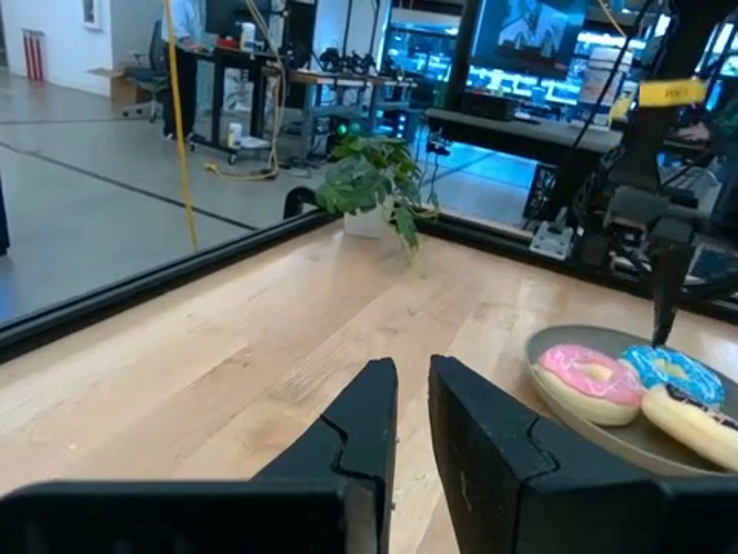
depth of pixel (299, 262) ... 58.7 cm.
pixel (406, 525) depth ... 27.5 cm.
pixel (534, 113) depth ... 130.2 cm.
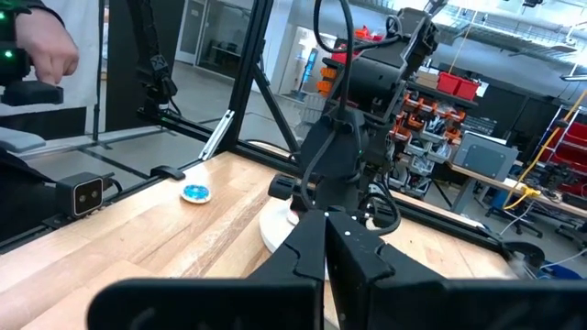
depth of pixel (327, 16) ... 442.8 cm.
pixel (439, 197) depth ... 323.0 cm.
pixel (470, 66) depth ... 425.3 cm.
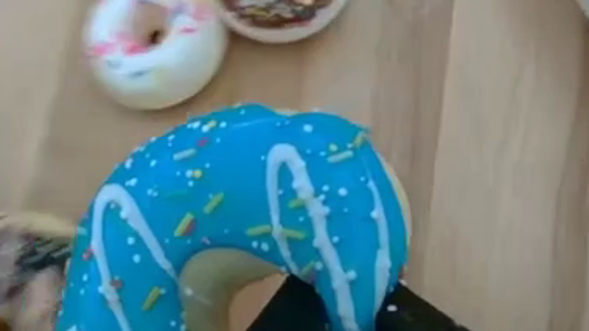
depth of pixel (16, 126) ... 18.3 cm.
pixel (524, 89) depth ... 16.0 cm.
pixel (269, 264) depth ... 9.2 cm.
